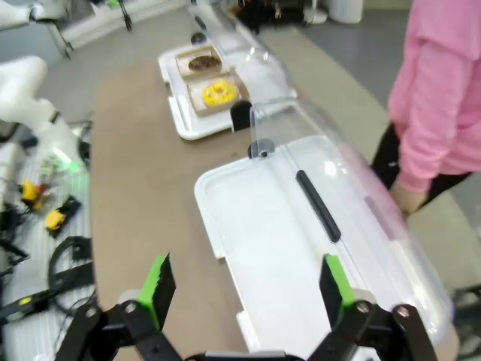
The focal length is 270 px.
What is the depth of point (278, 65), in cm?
57.4
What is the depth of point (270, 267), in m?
0.451
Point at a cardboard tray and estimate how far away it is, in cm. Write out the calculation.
Position in the image: (194, 88)
Endpoints: (191, 102), (244, 84)
Size in pixels = √((244 - 191)² + (102 - 84)²) = 56 px
Real size ≈ 14.7 cm
Distance from the camera = focal length · real size / size in pixels = 270 · 14.7 / 56 = 70.9 cm
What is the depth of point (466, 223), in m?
1.293
